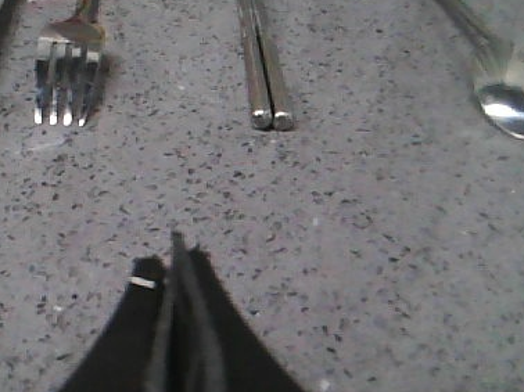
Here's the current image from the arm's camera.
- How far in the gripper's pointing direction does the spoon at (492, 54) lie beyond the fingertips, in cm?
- Roughly 18 cm
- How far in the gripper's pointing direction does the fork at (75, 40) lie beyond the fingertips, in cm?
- Roughly 14 cm
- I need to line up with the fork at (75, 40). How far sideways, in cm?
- Left by 4 cm
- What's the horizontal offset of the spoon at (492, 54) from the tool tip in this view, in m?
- Right by 0.13 m
